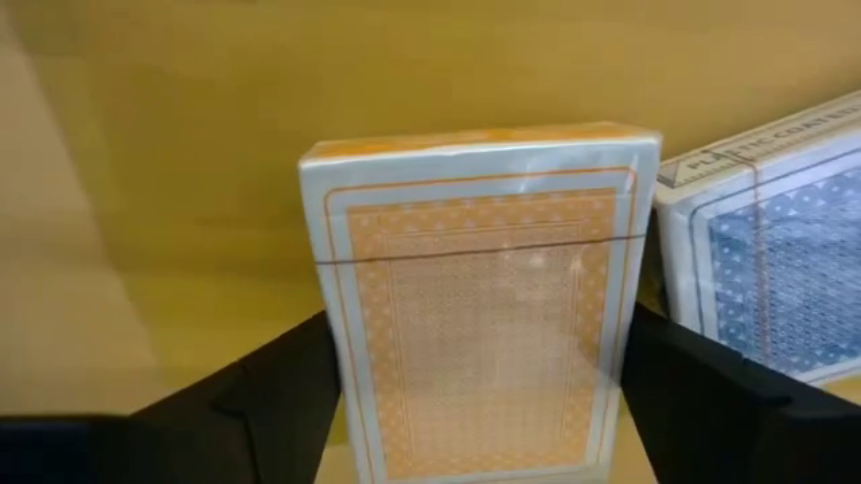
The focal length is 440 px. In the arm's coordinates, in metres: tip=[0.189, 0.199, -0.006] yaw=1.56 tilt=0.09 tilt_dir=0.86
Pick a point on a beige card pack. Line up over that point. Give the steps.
Beige card pack: pixel (479, 296)
Where the gripper would land: (474, 322)
Error right in the image ≈ -0.003 m
Error up in the image ≈ 0.018 m
Image right, in the arm's axes = (cos(yaw), sin(yaw)) = (cos(1.56), sin(1.56)) = (0.011, 1.000)
Image up, in the arm's axes = (-sin(yaw), cos(yaw)) = (-1.000, 0.011)
Move = error right · image right + error up · image up = -0.003 · (0.011, 1.000) + 0.018 · (-1.000, 0.011) = (-0.018, -0.003) m
Goal = tip + move = (0.189, 0.199) + (-0.018, -0.003) = (0.171, 0.196) m
Length of the move = √((-0.018)² + (-0.003)²) = 0.018 m
Lined up already (within 0.02 m)? 0.018 < 0.02, so yes
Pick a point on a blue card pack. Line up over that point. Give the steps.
Blue card pack: pixel (767, 256)
Where the gripper would land: (474, 322)
Error right in the image ≈ 0.059 m
Error up in the image ≈ 0.023 m
Image right, in the arm's axes = (cos(yaw), sin(yaw)) = (cos(1.56), sin(1.56)) = (0.011, 1.000)
Image up, in the arm's axes = (-sin(yaw), cos(yaw)) = (-1.000, 0.011)
Move = error right · image right + error up · image up = 0.059 · (0.011, 1.000) + 0.023 · (-1.000, 0.011) = (-0.022, 0.059) m
Goal = tip + move = (0.189, 0.199) + (-0.022, 0.059) = (0.167, 0.258) m
Length of the move = √((-0.022)² + 0.059²) = 0.063 m
Lined up already (within 0.02 m)? 0.063 ≥ 0.02, so no
